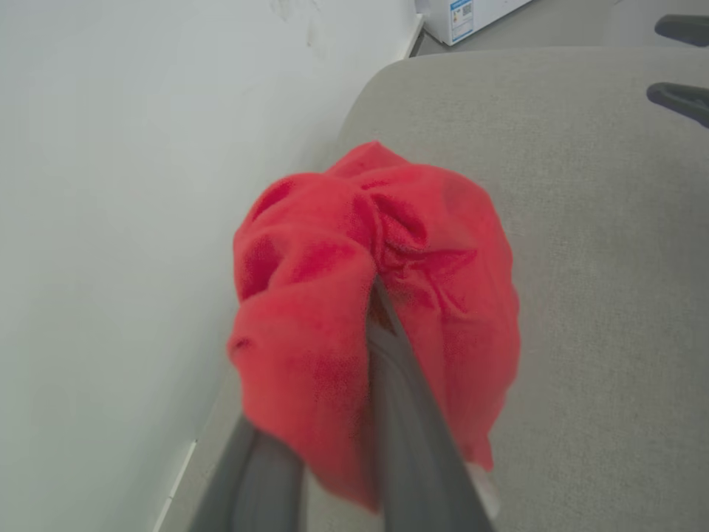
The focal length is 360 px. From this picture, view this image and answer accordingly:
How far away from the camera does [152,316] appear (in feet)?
1.600

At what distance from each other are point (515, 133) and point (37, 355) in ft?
1.967

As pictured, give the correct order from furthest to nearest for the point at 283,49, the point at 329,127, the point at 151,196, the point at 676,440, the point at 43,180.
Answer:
1. the point at 329,127
2. the point at 283,49
3. the point at 151,196
4. the point at 43,180
5. the point at 676,440

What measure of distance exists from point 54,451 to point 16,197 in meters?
0.294

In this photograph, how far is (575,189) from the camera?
14.77 inches

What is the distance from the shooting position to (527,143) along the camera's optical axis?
42.3 cm

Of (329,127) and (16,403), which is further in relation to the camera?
(329,127)

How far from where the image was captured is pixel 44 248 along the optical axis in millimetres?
360

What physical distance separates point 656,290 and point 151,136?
0.558 metres

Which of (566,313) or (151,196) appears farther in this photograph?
(151,196)

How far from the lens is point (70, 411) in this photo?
0.419m

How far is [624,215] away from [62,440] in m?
0.667

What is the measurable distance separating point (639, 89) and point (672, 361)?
0.334m

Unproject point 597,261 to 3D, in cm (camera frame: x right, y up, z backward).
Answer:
(22.8, 0.5, -33.2)

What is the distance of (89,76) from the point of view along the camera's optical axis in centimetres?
35.8

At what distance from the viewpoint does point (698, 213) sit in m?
0.333

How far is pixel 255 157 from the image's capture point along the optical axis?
0.591m

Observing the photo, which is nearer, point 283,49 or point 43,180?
point 43,180

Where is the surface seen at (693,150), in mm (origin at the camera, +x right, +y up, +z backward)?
(361, 123, -360)

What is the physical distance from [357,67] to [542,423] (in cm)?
78.8

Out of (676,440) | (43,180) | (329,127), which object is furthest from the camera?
(329,127)

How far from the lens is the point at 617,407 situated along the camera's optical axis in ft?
0.903

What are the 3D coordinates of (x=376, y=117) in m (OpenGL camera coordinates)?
(0.033, 0.229, -0.545)
